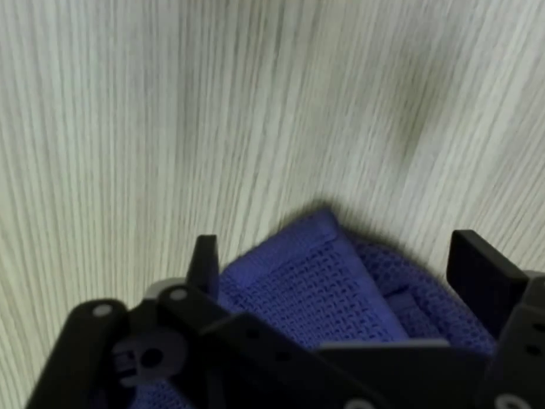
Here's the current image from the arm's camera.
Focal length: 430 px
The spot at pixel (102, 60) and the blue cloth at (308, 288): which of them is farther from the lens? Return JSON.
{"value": "blue cloth at (308, 288)"}
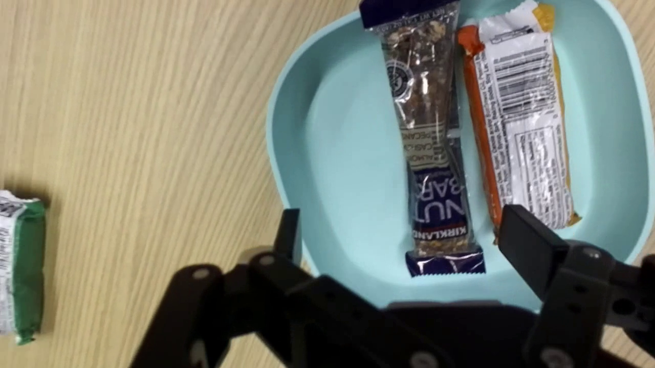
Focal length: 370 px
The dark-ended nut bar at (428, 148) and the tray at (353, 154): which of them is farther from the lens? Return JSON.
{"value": "tray"}
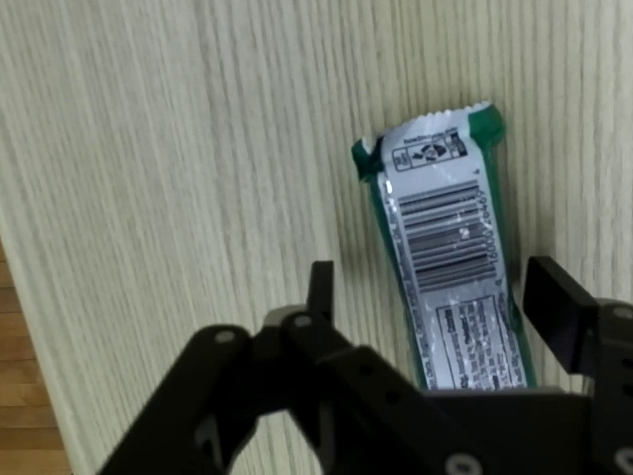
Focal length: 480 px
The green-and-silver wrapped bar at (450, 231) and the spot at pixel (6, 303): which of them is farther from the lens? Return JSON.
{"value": "spot at pixel (6, 303)"}
